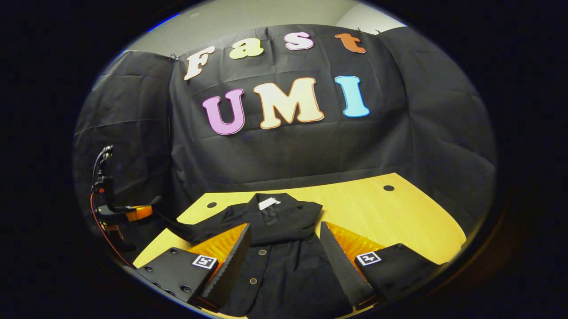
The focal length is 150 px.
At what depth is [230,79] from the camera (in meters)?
0.706

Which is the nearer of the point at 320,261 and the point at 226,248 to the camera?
the point at 226,248

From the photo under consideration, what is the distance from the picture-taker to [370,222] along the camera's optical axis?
1.217 ft

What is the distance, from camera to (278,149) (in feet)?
2.818

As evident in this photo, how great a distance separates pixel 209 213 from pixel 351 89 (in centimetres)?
107.9

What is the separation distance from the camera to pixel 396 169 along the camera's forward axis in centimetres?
82.8

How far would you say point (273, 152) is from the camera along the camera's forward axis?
87.0cm

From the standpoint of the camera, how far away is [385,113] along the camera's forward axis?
2.230 feet

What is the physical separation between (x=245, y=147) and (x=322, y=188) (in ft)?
1.735

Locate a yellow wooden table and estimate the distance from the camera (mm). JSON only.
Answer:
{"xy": [390, 212], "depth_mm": 376}

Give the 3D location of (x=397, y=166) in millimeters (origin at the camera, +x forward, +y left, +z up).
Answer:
(815, -861, 61)

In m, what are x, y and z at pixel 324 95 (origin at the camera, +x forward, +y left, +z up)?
(0.701, -0.254, 0.509)

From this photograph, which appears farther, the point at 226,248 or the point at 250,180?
the point at 250,180

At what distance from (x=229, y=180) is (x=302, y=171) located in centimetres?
49.8

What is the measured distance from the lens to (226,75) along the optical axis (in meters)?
0.693

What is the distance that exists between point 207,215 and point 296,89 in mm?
884

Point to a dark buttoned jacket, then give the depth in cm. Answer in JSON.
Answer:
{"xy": [284, 266], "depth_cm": 28.6}

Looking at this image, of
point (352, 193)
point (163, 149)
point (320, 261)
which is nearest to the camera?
point (320, 261)

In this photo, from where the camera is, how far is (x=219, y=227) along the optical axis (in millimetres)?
462
